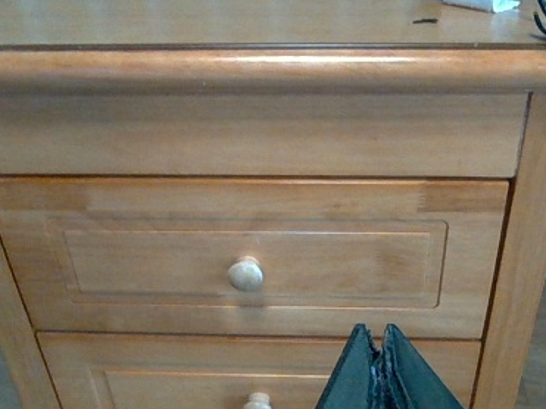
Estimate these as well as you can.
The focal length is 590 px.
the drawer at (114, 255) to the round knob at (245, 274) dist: 10.3 centimetres
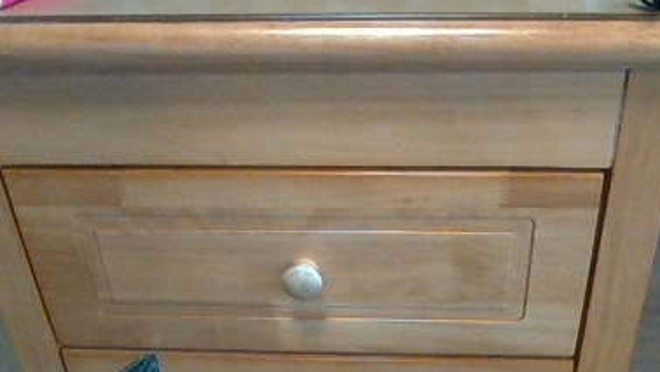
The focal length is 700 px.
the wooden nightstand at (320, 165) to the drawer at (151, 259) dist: 13.5 centimetres
